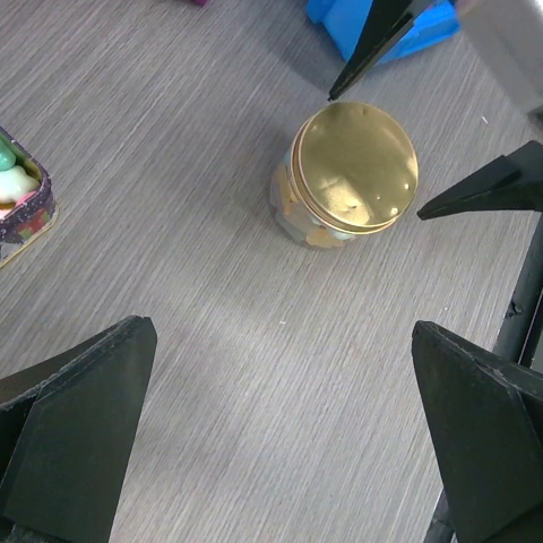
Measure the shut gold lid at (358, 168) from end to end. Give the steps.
Actual span ≈ 8.4 cm
Edge pixels: (358, 103), (358, 232)
Apparent span = 232 − 103 = 129 px
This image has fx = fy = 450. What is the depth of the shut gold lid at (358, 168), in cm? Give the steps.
Distance from the camera = focal length × actual span / apparent span = 450 × 8.4 / 129 = 29.3 cm
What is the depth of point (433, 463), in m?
0.337
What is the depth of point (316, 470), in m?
0.303
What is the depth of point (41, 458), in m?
0.081
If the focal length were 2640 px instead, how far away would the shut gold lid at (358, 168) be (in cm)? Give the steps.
Distance from the camera = focal length × actual span / apparent span = 2640 × 8.4 / 129 = 171.9 cm
